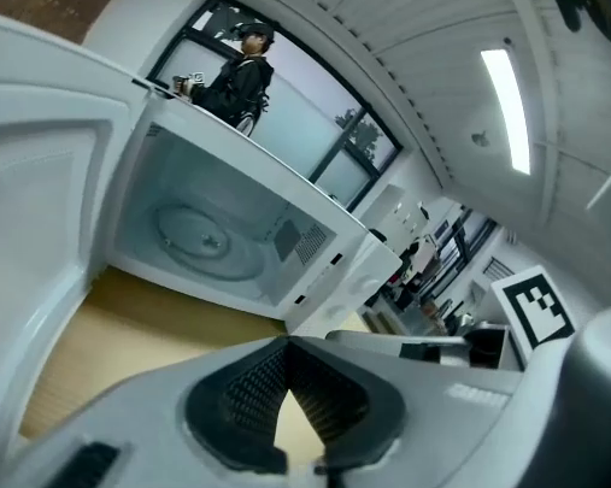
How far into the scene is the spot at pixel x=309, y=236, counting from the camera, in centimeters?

Roughly 33.7 centimeters

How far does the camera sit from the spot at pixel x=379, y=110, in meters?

Roughly 2.364 meters

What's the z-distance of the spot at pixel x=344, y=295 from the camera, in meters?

Roughly 0.308 meters

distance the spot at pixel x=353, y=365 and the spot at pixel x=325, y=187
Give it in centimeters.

Roughly 284.9 centimeters

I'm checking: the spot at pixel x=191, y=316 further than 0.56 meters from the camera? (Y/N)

N

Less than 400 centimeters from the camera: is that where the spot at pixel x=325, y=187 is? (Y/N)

Y

